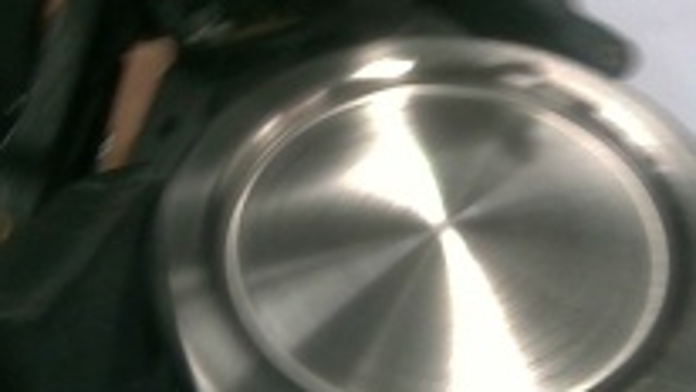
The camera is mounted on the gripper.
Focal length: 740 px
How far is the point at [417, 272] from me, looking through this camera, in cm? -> 8
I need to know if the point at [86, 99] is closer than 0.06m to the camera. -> Nope
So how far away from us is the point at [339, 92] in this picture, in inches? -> 4
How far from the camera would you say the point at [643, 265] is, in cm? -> 8
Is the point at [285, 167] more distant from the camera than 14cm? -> Nope
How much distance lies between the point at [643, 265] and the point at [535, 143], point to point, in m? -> 0.02
